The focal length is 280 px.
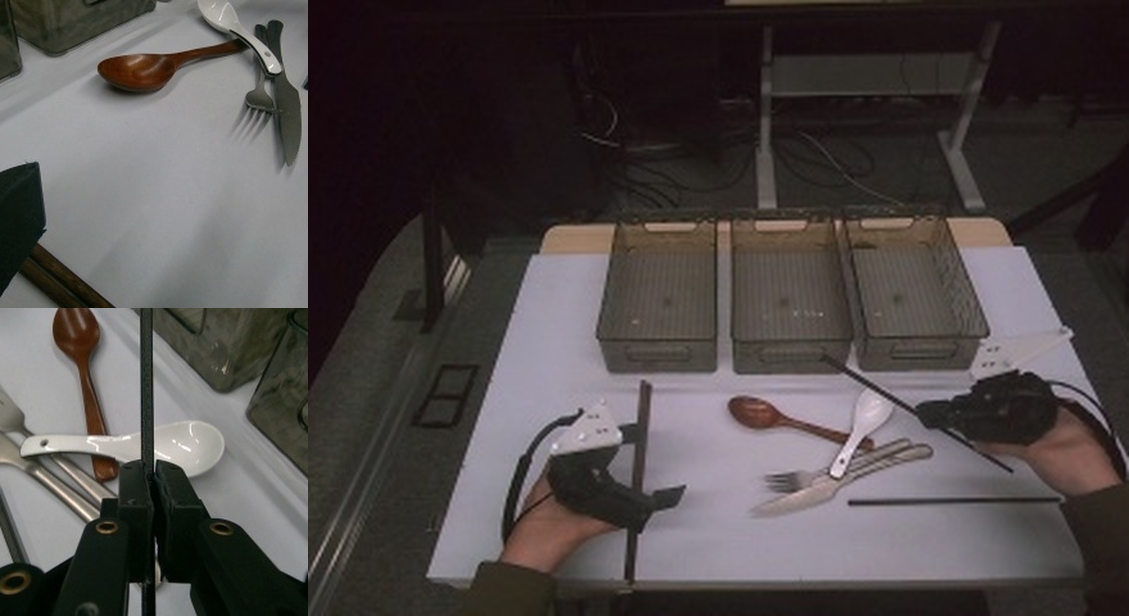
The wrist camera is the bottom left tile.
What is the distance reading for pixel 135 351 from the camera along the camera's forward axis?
0.798 feet

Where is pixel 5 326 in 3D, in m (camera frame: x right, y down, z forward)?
(-0.147, -0.135, 0.260)

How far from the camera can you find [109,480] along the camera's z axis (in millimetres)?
183

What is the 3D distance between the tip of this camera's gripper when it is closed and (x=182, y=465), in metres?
0.07

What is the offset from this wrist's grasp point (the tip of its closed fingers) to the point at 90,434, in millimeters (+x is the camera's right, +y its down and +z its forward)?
(-40, -26, 82)

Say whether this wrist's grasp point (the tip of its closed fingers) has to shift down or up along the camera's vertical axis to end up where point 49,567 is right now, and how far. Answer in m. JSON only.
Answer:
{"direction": "down", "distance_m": 0.055}

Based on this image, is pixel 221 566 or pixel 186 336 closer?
pixel 221 566

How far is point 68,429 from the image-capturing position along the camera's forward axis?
202 mm

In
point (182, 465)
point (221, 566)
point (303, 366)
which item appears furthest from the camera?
point (182, 465)

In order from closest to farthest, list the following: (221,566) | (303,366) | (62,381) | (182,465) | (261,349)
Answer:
(221,566) → (303,366) → (182,465) → (261,349) → (62,381)

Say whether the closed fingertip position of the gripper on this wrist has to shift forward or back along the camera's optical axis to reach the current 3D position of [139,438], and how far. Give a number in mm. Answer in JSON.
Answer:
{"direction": "forward", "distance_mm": 74}

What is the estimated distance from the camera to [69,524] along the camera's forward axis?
0.17 meters

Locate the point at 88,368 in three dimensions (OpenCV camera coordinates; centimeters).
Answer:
(-5.5, -8.0, 23.3)

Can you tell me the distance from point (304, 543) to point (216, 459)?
0.225 feet

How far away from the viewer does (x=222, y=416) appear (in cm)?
21.1

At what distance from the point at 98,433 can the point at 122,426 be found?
0.79 inches

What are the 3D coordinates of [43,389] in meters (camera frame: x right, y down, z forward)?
(-0.092, -0.060, 0.221)

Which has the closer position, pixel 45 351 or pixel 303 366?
pixel 303 366

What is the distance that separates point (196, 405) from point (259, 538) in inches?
4.05

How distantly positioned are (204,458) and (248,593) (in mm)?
129

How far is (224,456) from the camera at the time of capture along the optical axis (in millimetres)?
196

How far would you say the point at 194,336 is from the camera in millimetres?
211

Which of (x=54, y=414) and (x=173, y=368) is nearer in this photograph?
(x=54, y=414)

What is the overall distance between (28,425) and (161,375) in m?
0.11

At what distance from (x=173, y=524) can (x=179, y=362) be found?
192 mm

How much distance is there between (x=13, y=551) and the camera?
0.515 ft

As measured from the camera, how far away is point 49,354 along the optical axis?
9.46 inches
